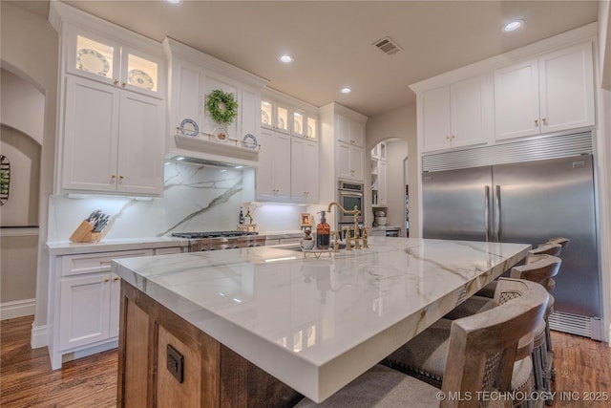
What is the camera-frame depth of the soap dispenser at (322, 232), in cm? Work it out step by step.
Edges: (323, 210), (323, 249)
Real size across the line of sight ≈ 22.9 cm
Size in the image = 249 − 210 = 39 px
Focal length ≈ 290 px
Depth = focal length × real size ÷ size in the image = 290 × 22.9 ÷ 39 = 170.3 cm
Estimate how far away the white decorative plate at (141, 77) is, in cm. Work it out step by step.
Edges: (128, 75), (154, 84)
Real size across the line of sight ≈ 27.9 cm
Size in the image = √((154 − 128)² + (84 − 75)²) = 28 px
Depth = focal length × real size ÷ size in the image = 290 × 27.9 ÷ 28 = 289.0 cm
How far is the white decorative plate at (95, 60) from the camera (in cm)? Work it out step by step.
Edges: (76, 56), (110, 66)
Real size across the line of sight ≈ 31.5 cm
Size in the image = √((110 − 76)² + (66 − 56)²) = 35 px
Depth = focal length × real size ÷ size in the image = 290 × 31.5 ÷ 35 = 261.0 cm
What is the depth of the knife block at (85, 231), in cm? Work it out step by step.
Edges: (70, 236), (101, 236)
Real size across the line of sight ≈ 26.7 cm
Size in the image = 101 − 70 = 31 px
Depth = focal length × real size ÷ size in the image = 290 × 26.7 ÷ 31 = 249.8 cm
